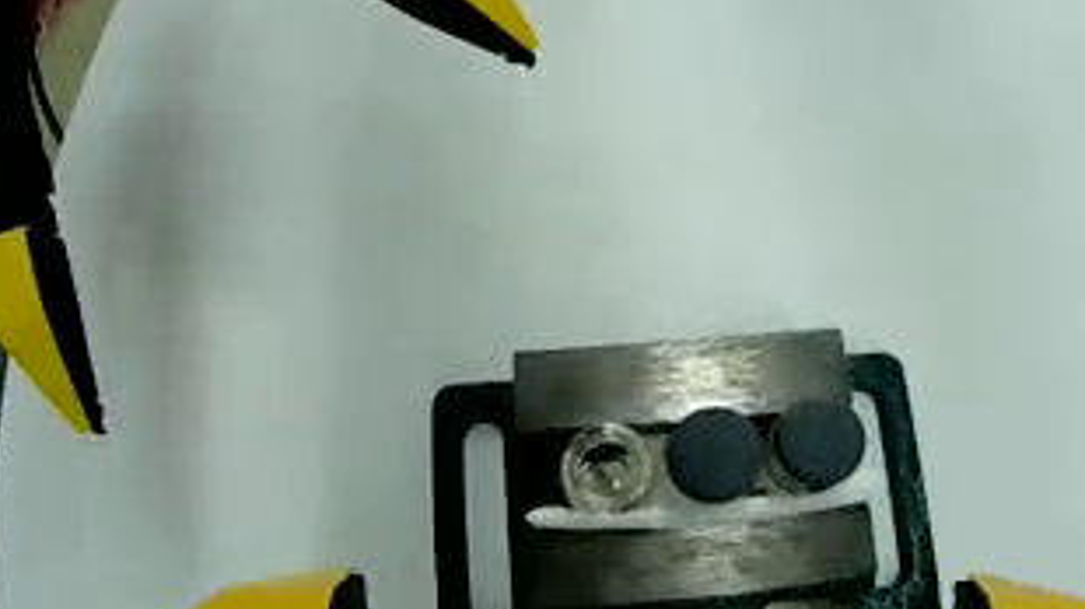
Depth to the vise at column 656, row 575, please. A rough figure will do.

About 15 cm

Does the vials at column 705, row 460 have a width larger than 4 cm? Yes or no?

No

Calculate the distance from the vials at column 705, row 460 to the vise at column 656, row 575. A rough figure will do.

About 3 cm

